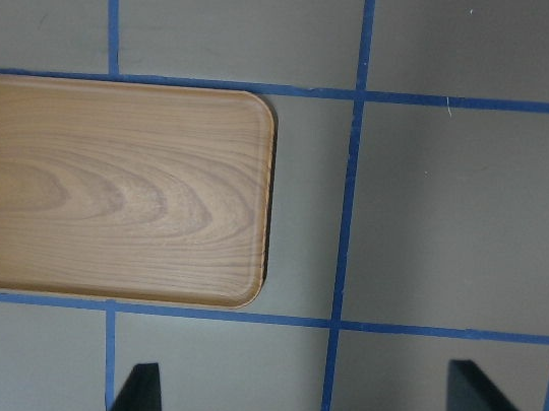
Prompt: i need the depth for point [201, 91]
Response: Looks like 46.1 cm.

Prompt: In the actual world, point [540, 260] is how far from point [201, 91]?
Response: approx 38.7 cm

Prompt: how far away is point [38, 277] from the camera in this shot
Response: It's about 50.1 cm away.

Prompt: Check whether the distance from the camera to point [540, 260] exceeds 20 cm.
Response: yes

